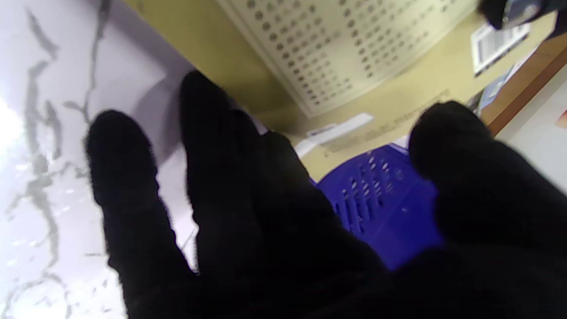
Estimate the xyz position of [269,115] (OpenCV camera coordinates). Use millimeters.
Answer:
(-6, -20, 122)

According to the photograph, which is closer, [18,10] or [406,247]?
[18,10]

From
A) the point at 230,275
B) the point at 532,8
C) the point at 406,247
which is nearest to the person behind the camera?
the point at 230,275

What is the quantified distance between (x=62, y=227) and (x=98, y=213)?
13 mm

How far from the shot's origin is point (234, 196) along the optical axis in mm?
76

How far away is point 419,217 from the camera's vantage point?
0.17m

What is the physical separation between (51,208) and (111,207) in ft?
0.12

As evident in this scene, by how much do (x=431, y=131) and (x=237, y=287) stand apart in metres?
0.07

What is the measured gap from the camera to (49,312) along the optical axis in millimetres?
115

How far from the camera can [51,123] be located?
8.3 cm

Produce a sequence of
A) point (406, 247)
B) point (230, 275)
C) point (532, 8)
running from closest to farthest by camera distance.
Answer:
1. point (230, 275)
2. point (532, 8)
3. point (406, 247)

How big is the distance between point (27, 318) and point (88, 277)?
1.01 inches

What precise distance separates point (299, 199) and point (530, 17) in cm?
11.9

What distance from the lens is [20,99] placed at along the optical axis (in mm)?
75

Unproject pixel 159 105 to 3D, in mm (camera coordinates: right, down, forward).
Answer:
(-48, -21, 105)

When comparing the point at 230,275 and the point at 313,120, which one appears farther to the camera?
the point at 313,120

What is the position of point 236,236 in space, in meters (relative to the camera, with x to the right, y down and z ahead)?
(-0.012, 0.020, 0.070)

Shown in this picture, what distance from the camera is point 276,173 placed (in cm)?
8.8

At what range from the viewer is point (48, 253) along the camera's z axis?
4.03 inches

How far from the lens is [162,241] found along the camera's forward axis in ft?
0.26

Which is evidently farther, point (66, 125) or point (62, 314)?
point (62, 314)

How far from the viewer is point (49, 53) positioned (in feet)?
0.24
